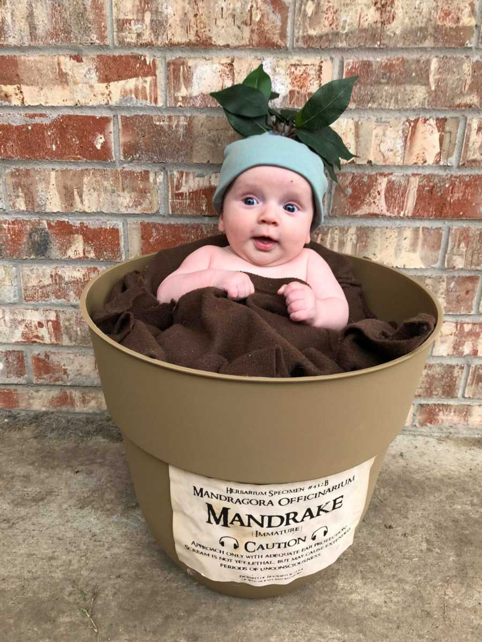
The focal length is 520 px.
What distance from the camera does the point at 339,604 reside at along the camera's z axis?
0.81m

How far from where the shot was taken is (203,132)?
0.99 metres

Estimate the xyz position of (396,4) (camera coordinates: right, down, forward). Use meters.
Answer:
(0.27, -0.55, 0.90)

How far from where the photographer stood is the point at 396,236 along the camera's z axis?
1.05m

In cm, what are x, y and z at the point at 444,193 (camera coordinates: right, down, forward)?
(40, -25, 102)

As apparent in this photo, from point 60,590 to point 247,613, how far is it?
0.29m

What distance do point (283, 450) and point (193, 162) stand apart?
627 mm

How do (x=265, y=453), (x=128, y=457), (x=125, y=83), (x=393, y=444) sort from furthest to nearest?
(x=393, y=444) > (x=125, y=83) > (x=128, y=457) > (x=265, y=453)

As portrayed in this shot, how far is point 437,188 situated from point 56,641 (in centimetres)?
101

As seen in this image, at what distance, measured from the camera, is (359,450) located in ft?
2.19

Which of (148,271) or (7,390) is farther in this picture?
(7,390)

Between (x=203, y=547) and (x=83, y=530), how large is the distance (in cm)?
31

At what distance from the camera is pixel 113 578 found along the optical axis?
0.84 meters

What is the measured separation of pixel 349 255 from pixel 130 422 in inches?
21.1

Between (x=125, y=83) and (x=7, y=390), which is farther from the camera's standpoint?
(x=7, y=390)

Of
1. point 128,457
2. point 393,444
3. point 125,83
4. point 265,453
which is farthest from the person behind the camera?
point 393,444

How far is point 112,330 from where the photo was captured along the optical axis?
0.78m

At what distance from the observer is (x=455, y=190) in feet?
3.32

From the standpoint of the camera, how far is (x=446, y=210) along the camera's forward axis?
103cm

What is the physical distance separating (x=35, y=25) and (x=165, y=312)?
0.59 m

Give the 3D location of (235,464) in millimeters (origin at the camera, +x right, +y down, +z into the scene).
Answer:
(-6, 176, 633)

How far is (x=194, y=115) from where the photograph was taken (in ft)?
3.22

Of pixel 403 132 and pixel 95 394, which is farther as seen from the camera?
pixel 95 394
